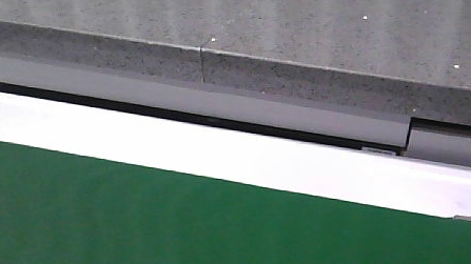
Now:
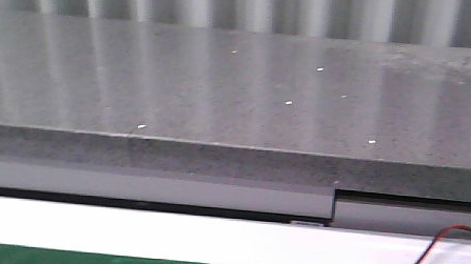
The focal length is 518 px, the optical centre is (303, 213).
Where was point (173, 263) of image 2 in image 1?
[247, 189]
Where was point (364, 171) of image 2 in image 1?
[445, 100]
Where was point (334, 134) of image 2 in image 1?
[415, 56]
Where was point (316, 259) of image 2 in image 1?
[386, 190]
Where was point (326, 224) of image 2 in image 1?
[398, 153]
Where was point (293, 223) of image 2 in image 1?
[364, 150]
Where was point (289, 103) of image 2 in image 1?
[366, 18]
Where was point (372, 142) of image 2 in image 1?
[456, 67]
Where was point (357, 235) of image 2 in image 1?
[430, 167]
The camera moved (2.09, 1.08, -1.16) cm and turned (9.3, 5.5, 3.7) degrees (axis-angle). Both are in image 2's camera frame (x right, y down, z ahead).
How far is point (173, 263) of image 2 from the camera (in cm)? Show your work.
Same point in image 1: (247, 189)
Lens distortion: small
Corrected for the turn = (247, 189) rotated by (-9.3, -5.5, -3.7) degrees = (197, 279)
Shift in x = 197 − 173 = 24 px
Pixels from centre = 197 − 303 = -106 px
Depth = (focal length × move right − pixels from centre × move ahead) ÷ shift = (518 × 2.09 − (-106) × (-1.16)) ÷ 24 = (1082.62 − 122.96) ÷ 24 = 959.66 ÷ 24 = 40.0 cm
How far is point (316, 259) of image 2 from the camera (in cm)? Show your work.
Same point in image 1: (386, 190)
Lens distortion: small
Corrected for the turn = (386, 190) rotated by (-9.3, -5.5, -3.7) degrees = (337, 270)
Shift in x = 337 − 316 = 21 px
Pixels from centre = 337 − 303 = 34 px
Depth = (focal length × move right − pixels from centre × move ahead) ÷ shift = (518 × 2.09 − 34 × (-1.16)) ÷ 21 = (1082.62 − (-39.44)) ÷ 21 = 1122.06 ÷ 21 = 53.4 cm
